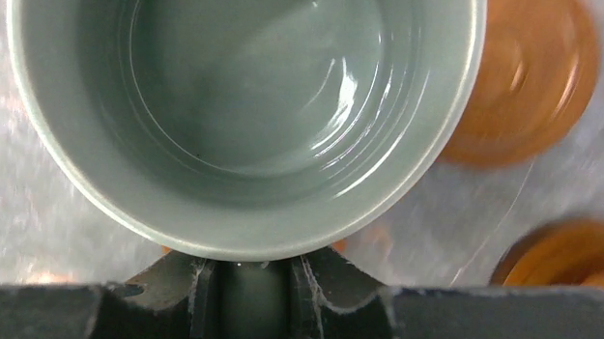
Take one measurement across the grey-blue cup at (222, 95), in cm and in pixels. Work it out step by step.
True size: about 9.2 cm
Edges: (22, 95), (469, 95)
Apparent size = 469 - 22 = 447 px
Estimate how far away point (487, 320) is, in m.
0.032
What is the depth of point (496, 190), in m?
0.243
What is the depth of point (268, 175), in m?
0.140
